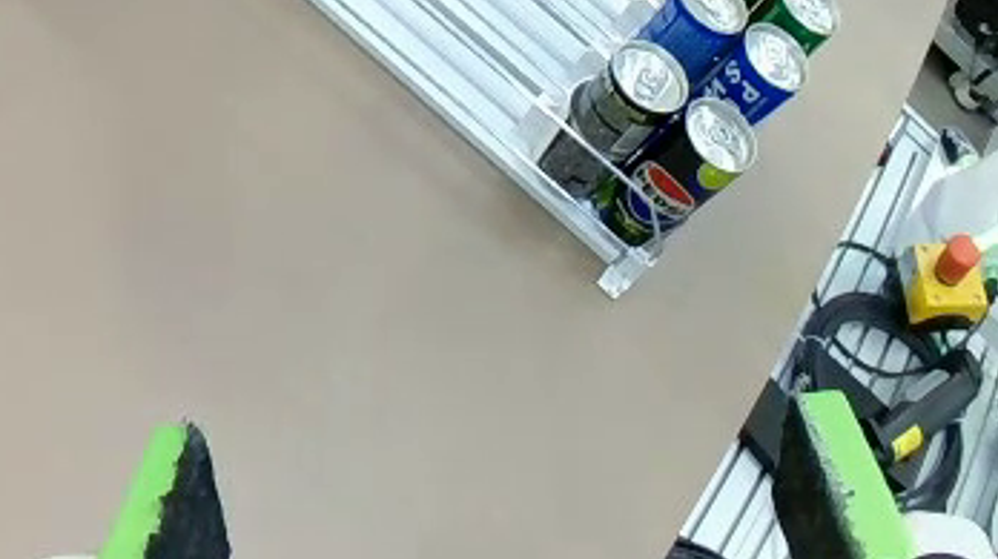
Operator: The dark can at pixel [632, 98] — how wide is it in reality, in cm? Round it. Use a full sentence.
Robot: The dark can at pixel [632, 98] measures 5 cm across.
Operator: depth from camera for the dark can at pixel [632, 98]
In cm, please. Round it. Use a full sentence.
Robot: Along the camera's viewing axis, the dark can at pixel [632, 98] is 60 cm out.
